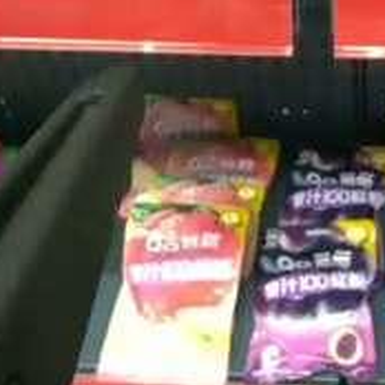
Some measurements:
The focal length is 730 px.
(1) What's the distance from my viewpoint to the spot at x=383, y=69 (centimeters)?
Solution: Approximately 71.2 cm.
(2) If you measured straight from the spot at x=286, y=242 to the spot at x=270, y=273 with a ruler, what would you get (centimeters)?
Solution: Approximately 3.6 cm.
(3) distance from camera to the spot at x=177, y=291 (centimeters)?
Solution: Approximately 67.9 cm.
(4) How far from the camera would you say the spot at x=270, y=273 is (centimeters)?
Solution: Approximately 68.0 cm.
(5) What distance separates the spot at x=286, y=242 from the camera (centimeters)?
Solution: Approximately 69.8 cm.
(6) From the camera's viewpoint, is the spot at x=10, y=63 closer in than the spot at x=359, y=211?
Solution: Nope.
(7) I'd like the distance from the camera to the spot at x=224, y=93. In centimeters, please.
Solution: Approximately 78.8 cm.
